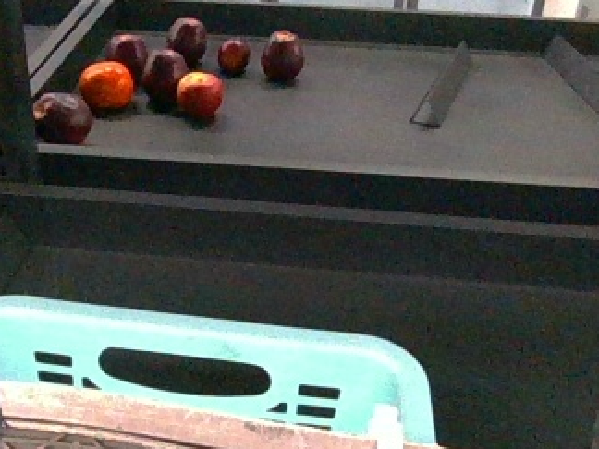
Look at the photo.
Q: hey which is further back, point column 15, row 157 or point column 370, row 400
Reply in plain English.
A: It's point column 15, row 157.
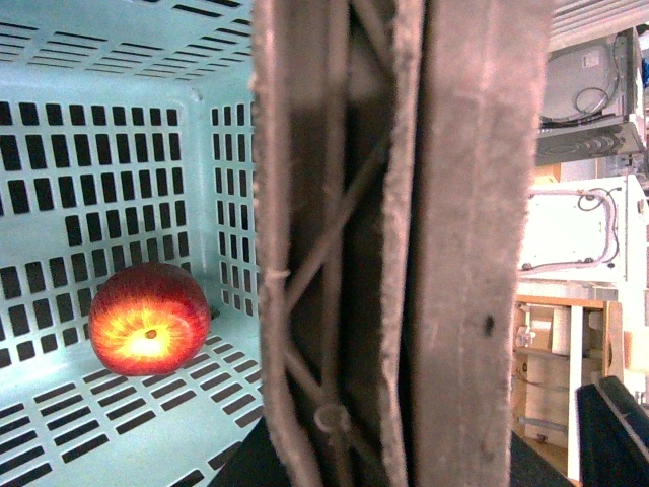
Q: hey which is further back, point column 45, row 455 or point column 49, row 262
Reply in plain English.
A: It's point column 49, row 262.
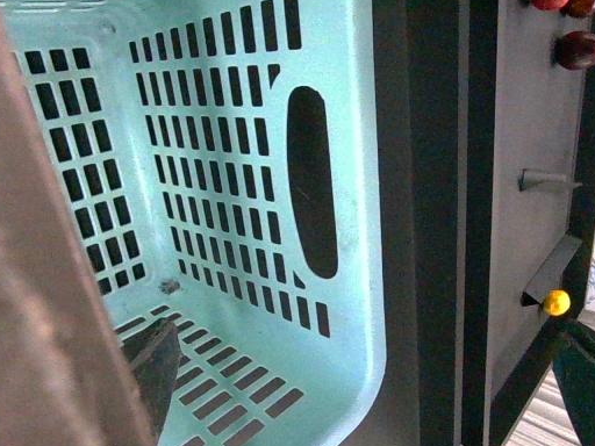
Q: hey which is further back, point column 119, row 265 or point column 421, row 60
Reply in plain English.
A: It's point column 421, row 60.
